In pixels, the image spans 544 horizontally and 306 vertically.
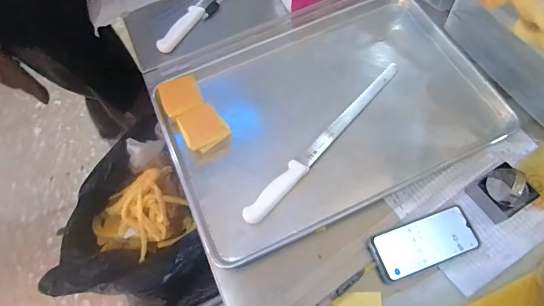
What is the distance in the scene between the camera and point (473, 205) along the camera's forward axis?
55.8 cm

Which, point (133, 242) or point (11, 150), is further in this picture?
point (11, 150)

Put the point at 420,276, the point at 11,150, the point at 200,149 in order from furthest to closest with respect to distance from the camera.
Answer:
the point at 11,150
the point at 200,149
the point at 420,276

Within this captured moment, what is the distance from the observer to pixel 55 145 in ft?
4.747

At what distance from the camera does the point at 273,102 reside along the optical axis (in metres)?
0.769

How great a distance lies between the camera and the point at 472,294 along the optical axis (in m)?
0.508

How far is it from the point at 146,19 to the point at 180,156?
0.365 meters

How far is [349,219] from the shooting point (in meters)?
0.571

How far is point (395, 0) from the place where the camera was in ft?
2.468

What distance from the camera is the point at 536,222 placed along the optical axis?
0.540m

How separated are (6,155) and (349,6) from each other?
4.698 feet

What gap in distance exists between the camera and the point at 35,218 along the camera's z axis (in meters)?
1.258

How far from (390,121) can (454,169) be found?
0.151 m

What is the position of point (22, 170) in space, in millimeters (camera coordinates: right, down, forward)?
(-988, 71, 1383)

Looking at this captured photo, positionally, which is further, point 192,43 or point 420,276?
point 192,43

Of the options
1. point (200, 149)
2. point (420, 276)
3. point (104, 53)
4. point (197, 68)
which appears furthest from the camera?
point (104, 53)

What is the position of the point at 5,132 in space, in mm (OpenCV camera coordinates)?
(-1074, -83, 1410)

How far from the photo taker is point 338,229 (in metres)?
0.569

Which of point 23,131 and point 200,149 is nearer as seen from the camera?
point 200,149

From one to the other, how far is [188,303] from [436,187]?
50.8cm

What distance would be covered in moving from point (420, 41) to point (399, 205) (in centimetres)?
35.7

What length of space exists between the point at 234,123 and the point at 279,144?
0.358 ft

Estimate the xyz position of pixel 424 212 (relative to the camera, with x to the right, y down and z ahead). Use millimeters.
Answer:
(249, 97, 560)
